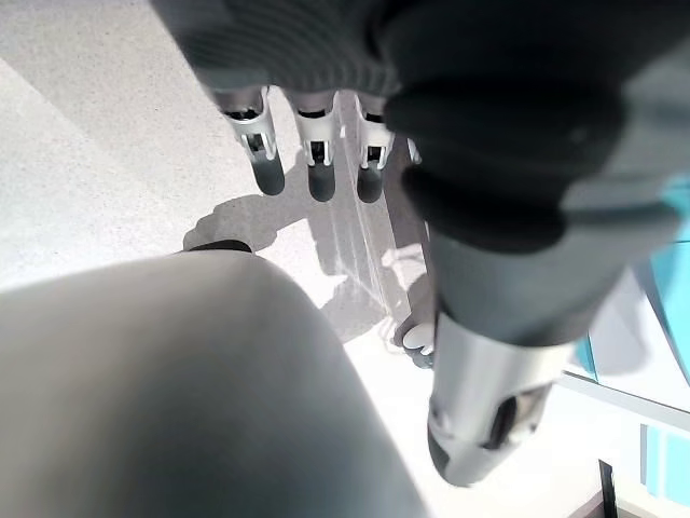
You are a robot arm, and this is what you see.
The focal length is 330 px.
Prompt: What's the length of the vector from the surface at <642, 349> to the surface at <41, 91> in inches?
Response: 34.6

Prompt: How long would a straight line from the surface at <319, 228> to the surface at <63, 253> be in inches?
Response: 17.0

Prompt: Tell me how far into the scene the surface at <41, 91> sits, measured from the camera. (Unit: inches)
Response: 20.3

